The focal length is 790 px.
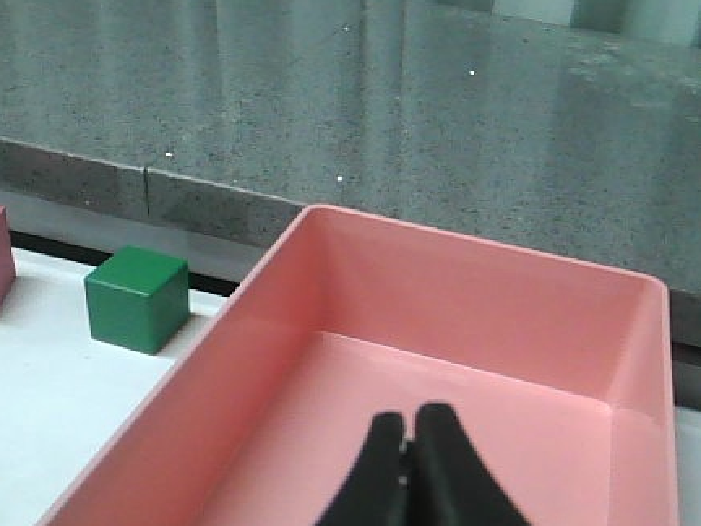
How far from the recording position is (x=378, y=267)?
0.526 meters

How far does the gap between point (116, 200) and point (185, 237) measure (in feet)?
0.183

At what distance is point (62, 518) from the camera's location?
320 mm

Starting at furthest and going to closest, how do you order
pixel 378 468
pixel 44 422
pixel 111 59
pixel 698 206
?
pixel 111 59 > pixel 698 206 > pixel 44 422 > pixel 378 468

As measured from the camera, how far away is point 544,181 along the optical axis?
601mm

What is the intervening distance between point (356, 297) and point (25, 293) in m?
0.247

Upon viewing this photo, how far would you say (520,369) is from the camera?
20.92 inches

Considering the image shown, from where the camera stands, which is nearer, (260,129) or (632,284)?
(632,284)

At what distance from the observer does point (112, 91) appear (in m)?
0.684

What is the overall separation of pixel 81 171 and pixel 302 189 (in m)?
0.160

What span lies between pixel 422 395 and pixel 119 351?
20.6cm

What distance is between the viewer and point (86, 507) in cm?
33.4

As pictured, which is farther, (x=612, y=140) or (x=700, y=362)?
(x=612, y=140)

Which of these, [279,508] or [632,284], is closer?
[279,508]

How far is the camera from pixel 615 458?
1.530 feet

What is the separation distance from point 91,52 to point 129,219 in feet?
0.769

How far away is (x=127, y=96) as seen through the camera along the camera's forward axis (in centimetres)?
67.6

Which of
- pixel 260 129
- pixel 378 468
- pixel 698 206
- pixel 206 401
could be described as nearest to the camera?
pixel 378 468

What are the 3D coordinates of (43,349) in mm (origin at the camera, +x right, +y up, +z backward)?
(-203, -57, -551)

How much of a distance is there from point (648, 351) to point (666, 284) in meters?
0.044

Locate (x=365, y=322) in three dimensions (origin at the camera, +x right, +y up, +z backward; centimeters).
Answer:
(1.1, -4.1, -55.3)

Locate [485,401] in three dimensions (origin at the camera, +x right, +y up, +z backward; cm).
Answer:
(8.9, -9.1, -51.5)

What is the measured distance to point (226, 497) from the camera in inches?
17.28
